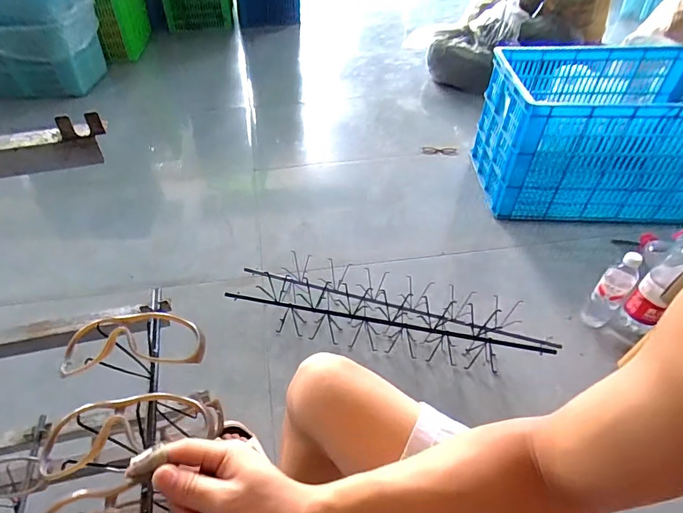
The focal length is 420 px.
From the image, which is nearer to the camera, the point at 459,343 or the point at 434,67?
the point at 459,343

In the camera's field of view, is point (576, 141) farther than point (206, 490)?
Yes

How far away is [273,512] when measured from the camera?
0.942 feet

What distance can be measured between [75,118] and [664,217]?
2583mm

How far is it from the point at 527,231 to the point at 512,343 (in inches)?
21.21

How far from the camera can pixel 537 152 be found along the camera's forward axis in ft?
4.130

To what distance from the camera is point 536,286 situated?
126.2cm

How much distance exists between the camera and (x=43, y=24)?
1.711m

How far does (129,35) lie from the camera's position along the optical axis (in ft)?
6.528

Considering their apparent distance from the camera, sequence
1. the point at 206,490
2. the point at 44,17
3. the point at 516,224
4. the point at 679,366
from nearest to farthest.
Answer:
1. the point at 679,366
2. the point at 206,490
3. the point at 516,224
4. the point at 44,17

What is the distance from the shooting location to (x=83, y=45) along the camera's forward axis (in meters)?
1.779

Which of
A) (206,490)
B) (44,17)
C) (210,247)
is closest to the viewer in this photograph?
(206,490)

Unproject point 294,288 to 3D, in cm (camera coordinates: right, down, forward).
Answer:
(-11.4, 7.7, 100.2)

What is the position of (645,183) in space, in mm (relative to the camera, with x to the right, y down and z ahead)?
(905, -216, 1352)

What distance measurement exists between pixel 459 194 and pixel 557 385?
0.699m

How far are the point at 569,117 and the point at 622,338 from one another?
0.593m

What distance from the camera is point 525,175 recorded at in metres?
1.299

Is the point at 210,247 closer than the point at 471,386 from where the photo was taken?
No

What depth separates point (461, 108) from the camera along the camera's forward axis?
2.283 metres

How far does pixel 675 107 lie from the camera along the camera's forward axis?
1256 millimetres

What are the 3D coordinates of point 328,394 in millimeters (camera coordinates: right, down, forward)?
(-14, 139, 423)

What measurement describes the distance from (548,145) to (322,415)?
112.8 centimetres

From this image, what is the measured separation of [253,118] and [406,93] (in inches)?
32.99
